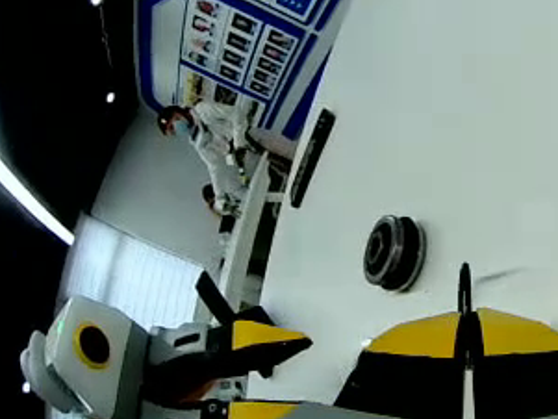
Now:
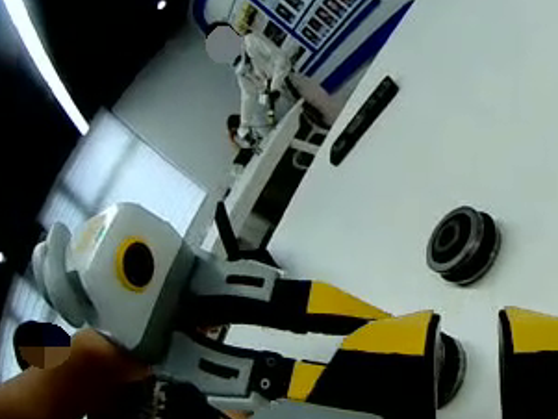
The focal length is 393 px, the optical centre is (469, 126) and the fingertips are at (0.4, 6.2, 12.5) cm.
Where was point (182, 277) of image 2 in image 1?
[140, 350]
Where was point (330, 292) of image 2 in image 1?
[250, 325]
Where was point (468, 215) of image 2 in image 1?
[389, 223]
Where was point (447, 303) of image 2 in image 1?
[395, 311]
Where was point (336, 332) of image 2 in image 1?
[273, 365]
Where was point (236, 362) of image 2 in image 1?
[189, 415]
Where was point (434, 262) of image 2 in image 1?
[370, 274]
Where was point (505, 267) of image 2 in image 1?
[433, 265]
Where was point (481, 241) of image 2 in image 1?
[403, 245]
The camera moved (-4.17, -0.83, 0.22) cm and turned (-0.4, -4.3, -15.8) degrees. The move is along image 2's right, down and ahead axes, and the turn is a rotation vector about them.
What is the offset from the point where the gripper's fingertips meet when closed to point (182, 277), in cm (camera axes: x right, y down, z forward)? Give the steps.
Match in image 1: (140, 350)
Lens distortion: too large to triangulate
Estimated depth ≈ 15.6 cm
Right of the camera ≈ -15.2 cm
Down from the camera ≈ 8.0 cm
Offset = (right, down, depth) - fingertips = (-15.2, 8.0, 15.6) - (0.4, 6.2, 12.5) = (-15.6, 1.8, 3.1) cm
If I closed now, would that point be between the fingertips? no
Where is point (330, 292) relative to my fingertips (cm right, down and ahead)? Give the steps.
Match in image 1: (250, 325)
Lens distortion: too large to triangulate
Estimated depth ≈ 18.0 cm
Right of the camera ≈ -7.1 cm
Down from the camera ≈ 8.5 cm
Offset = (right, down, depth) - fingertips = (-7.1, 8.5, 18.0) - (0.4, 6.2, 12.5) = (-7.5, 2.3, 5.5) cm
If I closed now, would that point be between the fingertips? no
